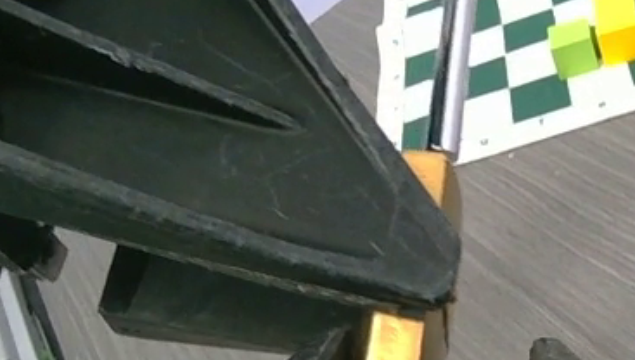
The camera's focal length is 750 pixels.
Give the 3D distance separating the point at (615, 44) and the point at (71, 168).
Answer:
38.8 cm
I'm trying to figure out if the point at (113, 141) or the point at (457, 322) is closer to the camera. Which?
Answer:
the point at (113, 141)
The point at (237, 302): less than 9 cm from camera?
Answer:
nope
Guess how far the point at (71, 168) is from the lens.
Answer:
11.0 cm
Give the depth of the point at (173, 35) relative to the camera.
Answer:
12.8 cm
